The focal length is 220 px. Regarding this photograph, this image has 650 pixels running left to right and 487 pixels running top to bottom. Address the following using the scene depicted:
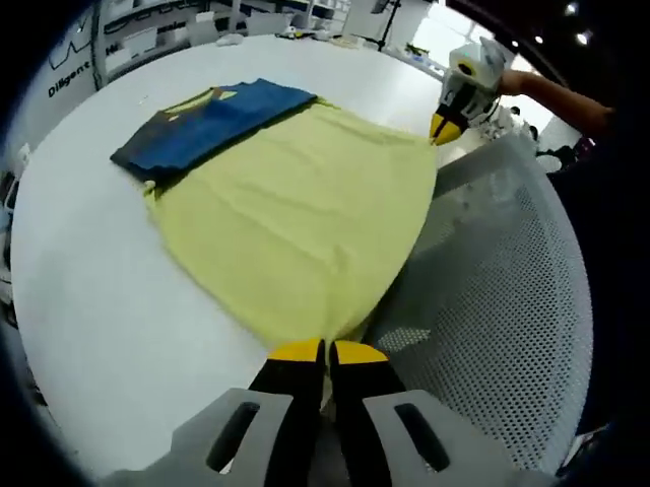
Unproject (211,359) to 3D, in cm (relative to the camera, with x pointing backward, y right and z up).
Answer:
(-12.4, -8.6, -8.5)

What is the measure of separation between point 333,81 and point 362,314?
1.802 ft

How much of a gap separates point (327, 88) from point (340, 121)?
18.9cm

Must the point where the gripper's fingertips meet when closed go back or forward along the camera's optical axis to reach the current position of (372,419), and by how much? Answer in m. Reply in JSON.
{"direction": "back", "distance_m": 0.077}

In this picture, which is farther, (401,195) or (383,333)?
(401,195)

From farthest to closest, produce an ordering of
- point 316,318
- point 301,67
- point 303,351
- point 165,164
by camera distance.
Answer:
point 301,67
point 165,164
point 316,318
point 303,351

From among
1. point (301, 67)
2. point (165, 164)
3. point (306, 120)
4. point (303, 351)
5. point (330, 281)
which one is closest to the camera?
point (303, 351)

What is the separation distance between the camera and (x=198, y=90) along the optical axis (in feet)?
0.97

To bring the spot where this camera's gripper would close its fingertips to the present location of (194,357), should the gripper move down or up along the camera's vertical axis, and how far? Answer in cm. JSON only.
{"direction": "down", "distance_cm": 3.4}

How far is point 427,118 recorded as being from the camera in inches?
18.68

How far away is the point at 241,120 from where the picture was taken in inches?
9.86

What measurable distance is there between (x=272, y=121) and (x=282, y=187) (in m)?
0.14

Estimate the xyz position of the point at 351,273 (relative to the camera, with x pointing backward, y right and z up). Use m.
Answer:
(-0.160, 0.017, -0.023)

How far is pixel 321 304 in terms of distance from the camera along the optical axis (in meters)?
0.14

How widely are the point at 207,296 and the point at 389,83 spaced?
80.1cm

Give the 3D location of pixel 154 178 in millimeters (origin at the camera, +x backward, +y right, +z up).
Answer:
(-170, -190, 71)

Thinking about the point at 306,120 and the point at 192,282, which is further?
the point at 306,120

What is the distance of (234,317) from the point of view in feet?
0.46

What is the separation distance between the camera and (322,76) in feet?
1.46

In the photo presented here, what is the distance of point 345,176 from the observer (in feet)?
0.77

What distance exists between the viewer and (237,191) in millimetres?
193

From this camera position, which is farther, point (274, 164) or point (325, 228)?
point (274, 164)

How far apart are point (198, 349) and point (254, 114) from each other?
11.71 inches

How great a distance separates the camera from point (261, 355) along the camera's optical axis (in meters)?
0.14

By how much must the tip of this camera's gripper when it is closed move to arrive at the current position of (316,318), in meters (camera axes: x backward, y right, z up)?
(-0.012, -0.006, 0.001)

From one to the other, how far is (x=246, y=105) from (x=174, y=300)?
0.29 m

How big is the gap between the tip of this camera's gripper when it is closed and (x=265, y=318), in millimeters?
42
